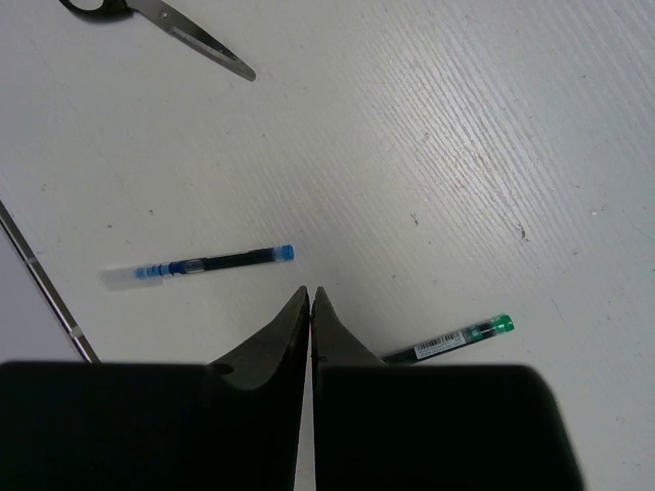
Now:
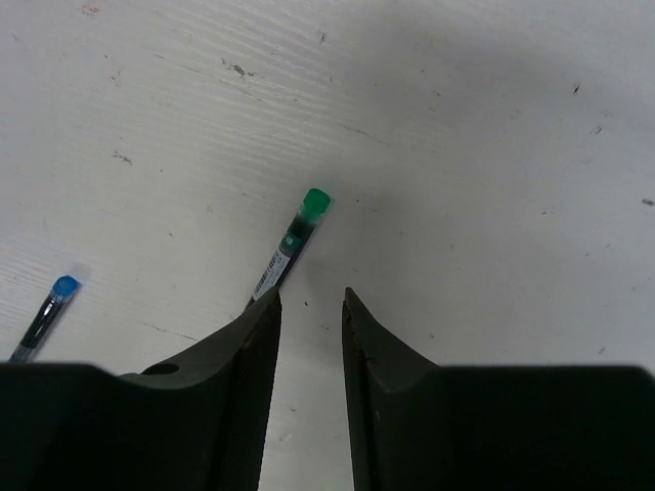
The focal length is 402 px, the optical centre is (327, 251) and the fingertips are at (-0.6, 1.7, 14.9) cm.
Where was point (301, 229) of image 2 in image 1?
[486, 330]
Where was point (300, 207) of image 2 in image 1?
[494, 318]
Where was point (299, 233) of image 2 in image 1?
[483, 332]
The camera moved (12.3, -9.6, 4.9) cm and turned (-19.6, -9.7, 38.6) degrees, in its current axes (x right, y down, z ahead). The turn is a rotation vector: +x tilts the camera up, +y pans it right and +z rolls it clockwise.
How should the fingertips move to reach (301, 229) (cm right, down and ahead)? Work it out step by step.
Same point in image 1: (486, 330)
Lens distortion: small
Without the rotation = (486, 330) rotated by (19.6, 9.7, -38.6) degrees = (544, 45)
Shift in x = 544 - 301 = 243 px
Pixels from centre = 544 - 327 = 217 px
Depth = (focal length * move right - pixels from centre * move ahead) / shift = (402 * 12.3 - 217 * 4.9) / 243 = (4944.6 - 1063.3) / 243 = 3881.3 / 243 = 16.0 cm
Right of the camera = (x - centre x) * depth / focal length = (301 - 327) * 16.0 / 402 = -1.0 cm
Down from the camera = (y - centre y) * depth / focal length = (229 - 251) * 16.0 / 402 = -0.9 cm
Offset = (right, down, depth) - fingertips = (-1.0, -0.9, 16.0) - (-0.6, 1.7, 14.9) = (-0.4, -2.6, 1.1) cm
Is that point where the fingertips would close? no
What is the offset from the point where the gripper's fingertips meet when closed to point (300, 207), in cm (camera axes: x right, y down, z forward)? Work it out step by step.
Same point in image 1: (494, 318)
Lens distortion: small
Without the rotation = (494, 318) rotated by (19.6, 9.7, -38.6) degrees = (545, 26)
Shift in x = 545 - 300 = 245 px
Pixels from centre = 545 - 327 = 218 px
Depth = (focal length * move right - pixels from centre * move ahead) / shift = (402 * 12.3 - 218 * 4.9) / 245 = (4944.6 - 1068.2) / 245 = 3876.4 / 245 = 15.8 cm
Right of the camera = (x - centre x) * depth / focal length = (300 - 327) * 15.8 / 402 = -1.1 cm
Down from the camera = (y - centre y) * depth / focal length = (207 - 251) * 15.8 / 402 = -1.7 cm
Offset = (right, down, depth) - fingertips = (-1.1, -1.7, 15.8) - (-0.6, 1.7, 14.9) = (-0.5, -3.4, 0.9) cm
Is that point where the fingertips would close? no
